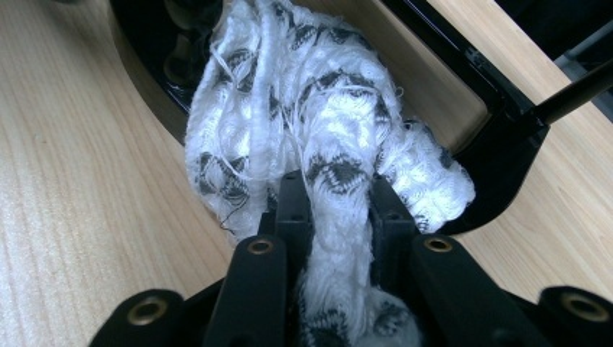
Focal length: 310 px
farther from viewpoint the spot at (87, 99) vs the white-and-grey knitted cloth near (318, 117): The spot at (87, 99)
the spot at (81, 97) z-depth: 0.12 m
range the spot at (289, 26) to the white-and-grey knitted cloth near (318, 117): 0.03 m
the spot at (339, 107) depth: 0.09 m
